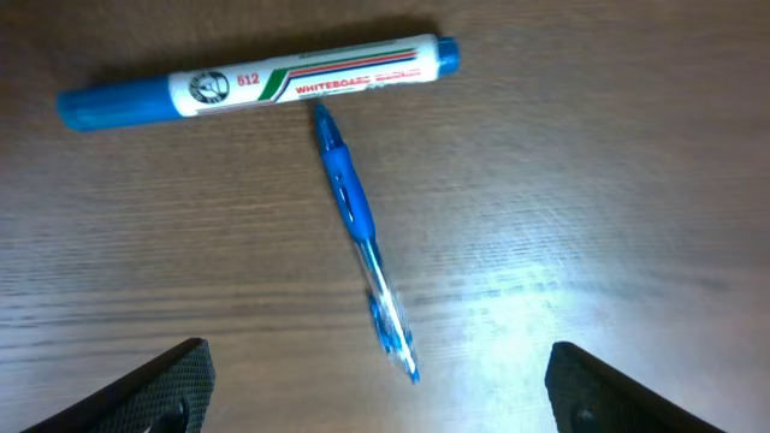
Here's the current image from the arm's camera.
Operator: What's the along-axis gap between the gripper tips and the blue-capped marker located at column 415, row 59 in millimetres? Roughly is fine.
Robot: About 75 mm.
Operator: Is the blue-capped marker located at column 415, row 59 right of the gripper or left of it?
Robot: Right.
Operator: What is the separation between the fingertips and the blue pen located at column 389, row 318 in millimetres? Roughly is fine.
Robot: About 94 mm.
